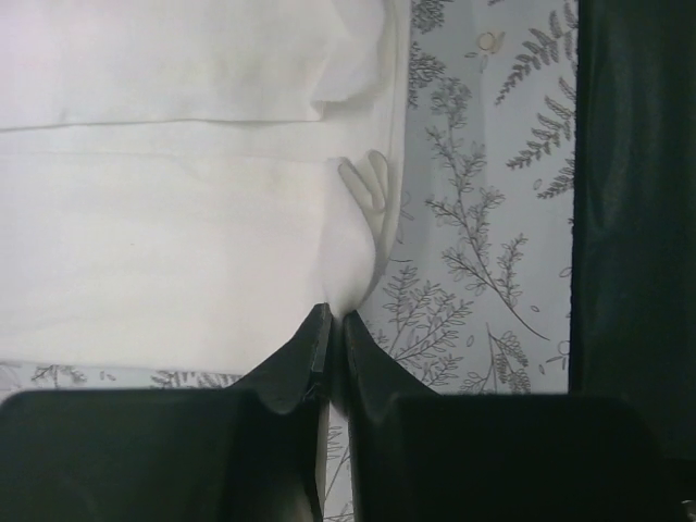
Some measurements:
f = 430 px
Where along the depth axis is point (656, 334), counting from the camera, in centimeters?

19.5

Identify whichever of point (613, 325) and point (74, 295) lies farther from the camera.

point (74, 295)

Depth of point (91, 114) from the viewer, in centimeters?

21.7

